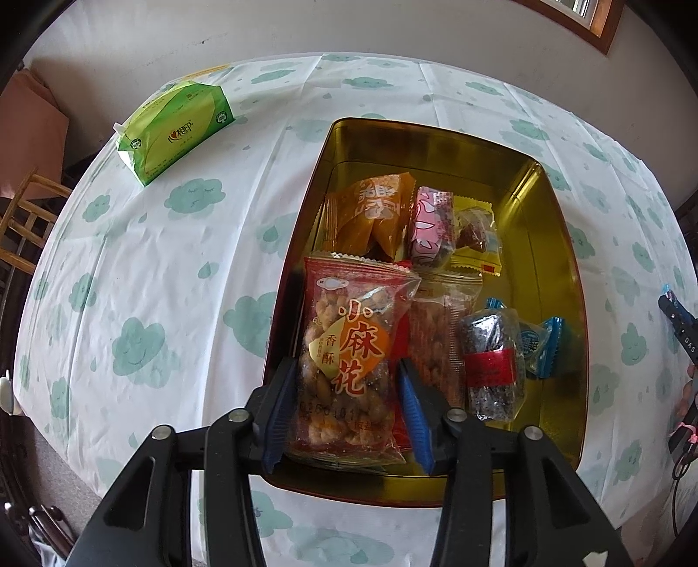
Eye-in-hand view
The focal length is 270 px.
camera-nearest of point (285, 312) and point (340, 247) ... point (285, 312)
nearer the camera, point (152, 382) or point (282, 144) ... point (152, 382)
point (471, 497) or point (368, 158) in front ... point (471, 497)
point (248, 237) depth (from camera) (centimetres) ... 19.2
estimated 3D distance, point (285, 312) to point (248, 237) (centimetres) ... 9.6
estimated 3D distance, point (152, 382) to point (340, 247) (centimetres) ... 17.1
spatial distance point (282, 144) to point (368, 158) (centimetres) ... 9.2
